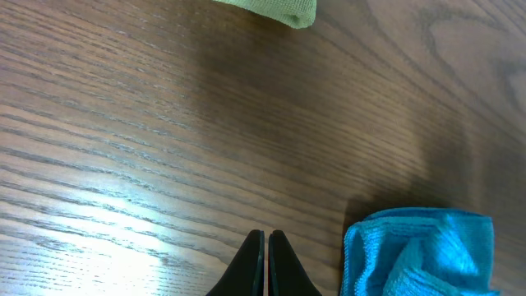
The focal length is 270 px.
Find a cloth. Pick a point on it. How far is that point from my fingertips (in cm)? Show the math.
Where the fingertips would meet: at (262, 243), depth ~ 9.5 cm
Cloth: at (419, 249), depth ~ 21.3 cm
Ahead = object depth - fingertip depth = 21.3 - 9.5 = 11.8 cm
Right of the fingertips ~ 12.6 cm
Down from the fingertips ~ 4.8 cm
Distance = sqrt(ahead**2 + right**2 + down**2) = sqrt(11.8**2 + 12.6**2 + 4.8**2) = 17.9 cm
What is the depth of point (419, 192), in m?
0.253
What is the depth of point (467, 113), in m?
0.260
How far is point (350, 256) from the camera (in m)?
0.228
